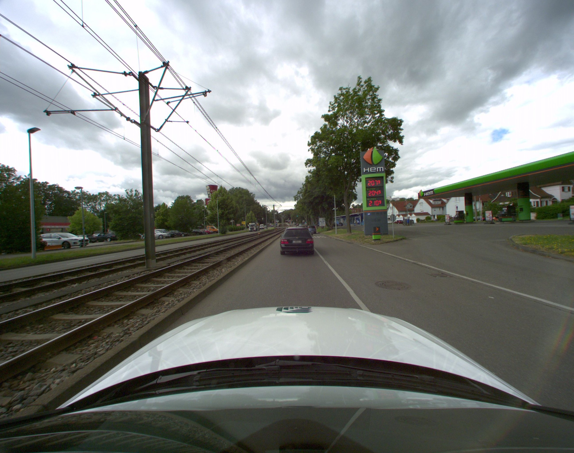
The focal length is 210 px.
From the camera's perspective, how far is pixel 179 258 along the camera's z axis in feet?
34.5

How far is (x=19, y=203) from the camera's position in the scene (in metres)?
17.2

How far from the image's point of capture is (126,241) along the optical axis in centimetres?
2950

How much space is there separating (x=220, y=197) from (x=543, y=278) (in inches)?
2025

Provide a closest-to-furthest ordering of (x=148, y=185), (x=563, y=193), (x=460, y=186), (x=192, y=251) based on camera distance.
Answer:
(x=148, y=185)
(x=192, y=251)
(x=460, y=186)
(x=563, y=193)

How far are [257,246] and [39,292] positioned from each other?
11254mm

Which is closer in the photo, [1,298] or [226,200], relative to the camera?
[1,298]

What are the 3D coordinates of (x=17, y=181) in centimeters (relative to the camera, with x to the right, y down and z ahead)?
(-2324, -363, 1824)

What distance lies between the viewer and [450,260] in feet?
26.9

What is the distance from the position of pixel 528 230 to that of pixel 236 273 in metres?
19.2

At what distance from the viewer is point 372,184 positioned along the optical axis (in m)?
19.2

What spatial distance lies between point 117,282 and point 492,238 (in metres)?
17.9

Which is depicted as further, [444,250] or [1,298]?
[444,250]

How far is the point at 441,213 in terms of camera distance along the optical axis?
7918cm

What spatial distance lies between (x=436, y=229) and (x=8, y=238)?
122 ft

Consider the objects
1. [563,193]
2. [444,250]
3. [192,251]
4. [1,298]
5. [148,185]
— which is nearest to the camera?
[1,298]

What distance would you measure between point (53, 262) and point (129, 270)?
10923mm

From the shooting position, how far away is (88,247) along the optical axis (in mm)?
22465

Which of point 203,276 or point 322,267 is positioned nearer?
point 203,276

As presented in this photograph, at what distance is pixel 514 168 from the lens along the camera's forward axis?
67.0 ft

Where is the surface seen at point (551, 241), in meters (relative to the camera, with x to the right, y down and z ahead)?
(10.82, 0.66, 8.92)

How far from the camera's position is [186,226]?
151 ft

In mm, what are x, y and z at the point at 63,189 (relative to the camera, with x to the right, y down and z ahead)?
(-81593, -12785, 77145)
